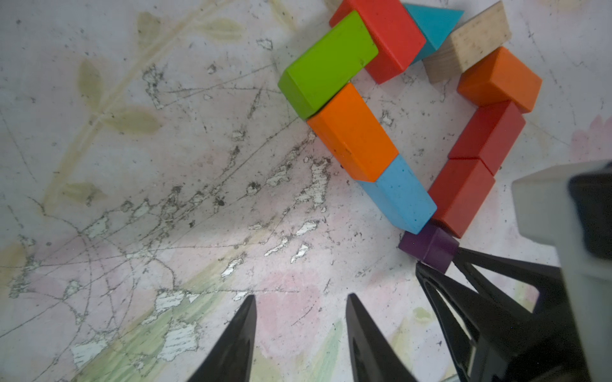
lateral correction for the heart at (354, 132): right: 35 millimeters
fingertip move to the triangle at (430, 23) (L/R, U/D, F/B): right: 91 millimeters / up: 116 millimeters / forward: 122 millimeters
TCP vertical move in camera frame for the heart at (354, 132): up
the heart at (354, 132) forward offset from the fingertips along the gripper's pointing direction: 80 millimeters
